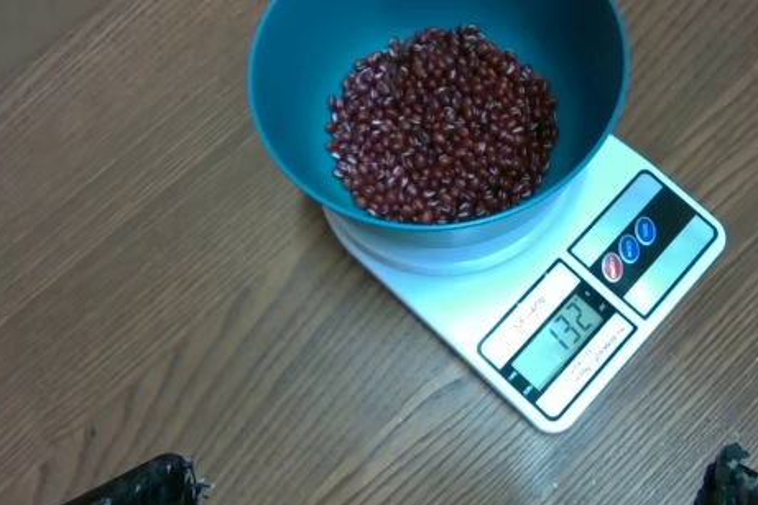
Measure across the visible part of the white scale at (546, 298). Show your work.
True size: about 15.0 cm
Edges: (436, 331), (615, 138)
Size in pixels = sqrt((615 - 436)^2 + (331 - 138)^2) = 263 px
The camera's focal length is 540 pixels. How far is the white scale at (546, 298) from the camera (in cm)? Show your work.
Depth = focal length * true size / size in pixels = 540 * 15.0 / 263 = 30.8 cm
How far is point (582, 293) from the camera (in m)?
0.282
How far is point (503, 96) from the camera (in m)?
0.281
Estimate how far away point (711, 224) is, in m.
0.292
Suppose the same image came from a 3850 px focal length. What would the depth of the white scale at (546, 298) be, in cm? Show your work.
Depth = focal length * true size / size in pixels = 3850 * 15.0 / 263 = 219.6 cm
